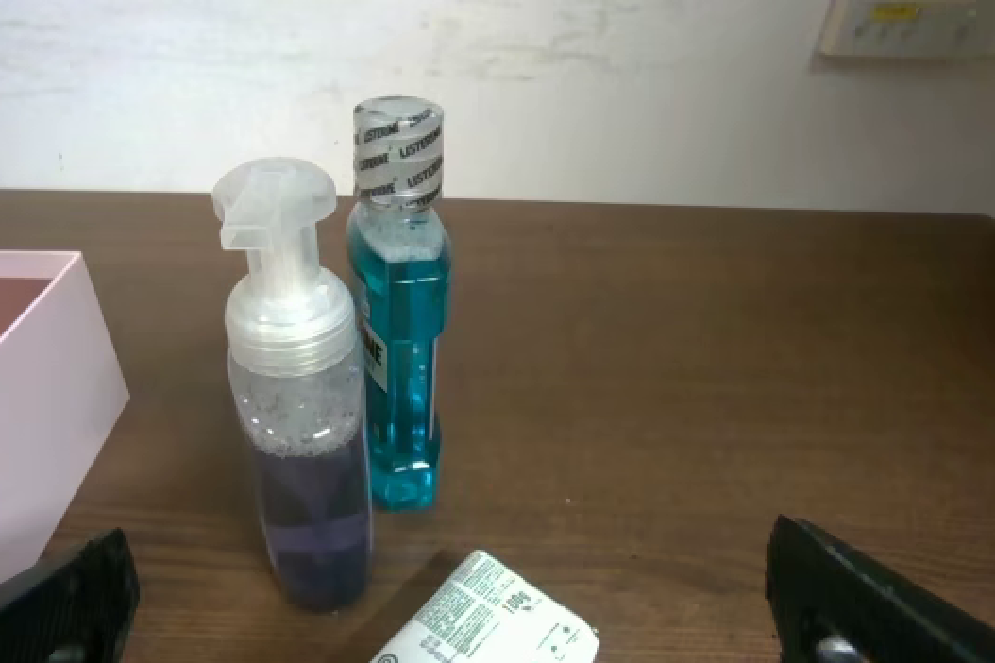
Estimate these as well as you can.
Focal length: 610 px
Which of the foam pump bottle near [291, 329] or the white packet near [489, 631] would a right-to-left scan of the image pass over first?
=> the white packet
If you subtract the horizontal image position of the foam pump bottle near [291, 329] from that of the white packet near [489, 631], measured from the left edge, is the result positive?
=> yes
